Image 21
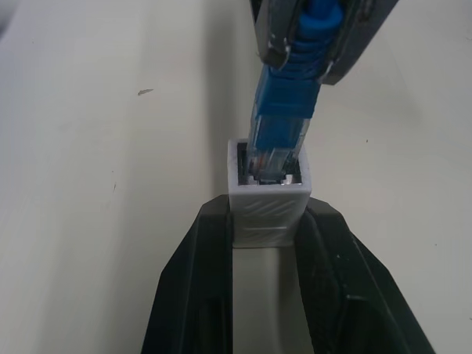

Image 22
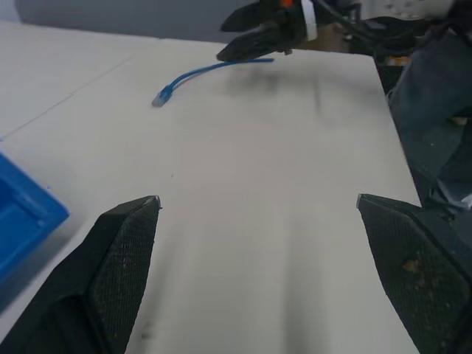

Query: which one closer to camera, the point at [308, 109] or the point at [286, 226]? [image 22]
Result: The point at [286, 226]
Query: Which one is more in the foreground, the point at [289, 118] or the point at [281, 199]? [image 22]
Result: The point at [281, 199]
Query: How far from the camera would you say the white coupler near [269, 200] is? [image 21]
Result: 0.077m
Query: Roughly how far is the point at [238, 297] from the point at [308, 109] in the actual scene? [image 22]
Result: 0.237m
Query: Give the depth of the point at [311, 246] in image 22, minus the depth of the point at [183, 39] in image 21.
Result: 0.041m
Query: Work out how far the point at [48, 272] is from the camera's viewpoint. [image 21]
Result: 0.098m
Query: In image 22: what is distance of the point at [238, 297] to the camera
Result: 0.164m
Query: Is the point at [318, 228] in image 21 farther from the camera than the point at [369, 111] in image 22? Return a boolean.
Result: False
